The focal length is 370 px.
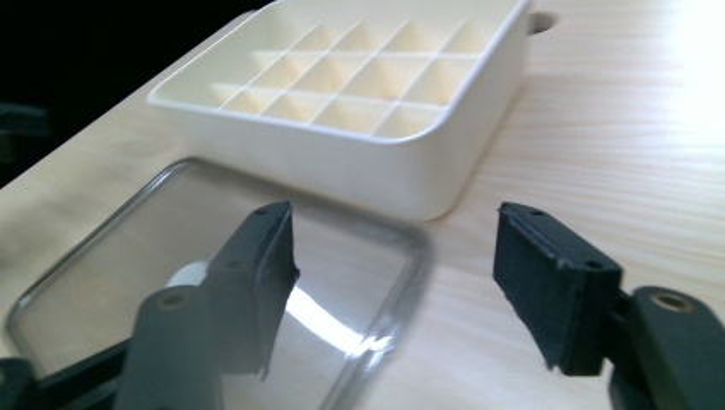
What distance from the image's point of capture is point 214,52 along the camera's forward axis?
1.237 ft

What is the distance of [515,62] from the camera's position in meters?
0.27

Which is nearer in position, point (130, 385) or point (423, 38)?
point (130, 385)

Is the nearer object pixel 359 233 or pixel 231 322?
pixel 231 322

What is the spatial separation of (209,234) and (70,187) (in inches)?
10.40

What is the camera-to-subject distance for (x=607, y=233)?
203 mm

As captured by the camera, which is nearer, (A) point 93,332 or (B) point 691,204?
(B) point 691,204

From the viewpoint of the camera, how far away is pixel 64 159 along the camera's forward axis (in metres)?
0.50

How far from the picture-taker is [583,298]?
0.07 meters

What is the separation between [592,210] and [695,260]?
51 mm

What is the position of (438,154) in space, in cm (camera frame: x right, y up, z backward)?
(4.1, 2.7, -19.9)

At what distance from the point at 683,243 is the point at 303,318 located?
8.17 inches

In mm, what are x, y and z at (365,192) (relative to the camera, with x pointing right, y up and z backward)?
(2, 8, -241)

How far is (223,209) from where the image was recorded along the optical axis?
1.042ft

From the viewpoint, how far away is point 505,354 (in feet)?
0.58

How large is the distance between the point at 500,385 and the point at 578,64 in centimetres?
27.1

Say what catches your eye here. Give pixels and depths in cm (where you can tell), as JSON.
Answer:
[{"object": "disc", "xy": [187, 275]}, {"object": "lid", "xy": [103, 248], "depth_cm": 33.3}, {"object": "box", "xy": [368, 163], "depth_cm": 21.1}]

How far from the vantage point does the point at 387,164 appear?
0.669 feet
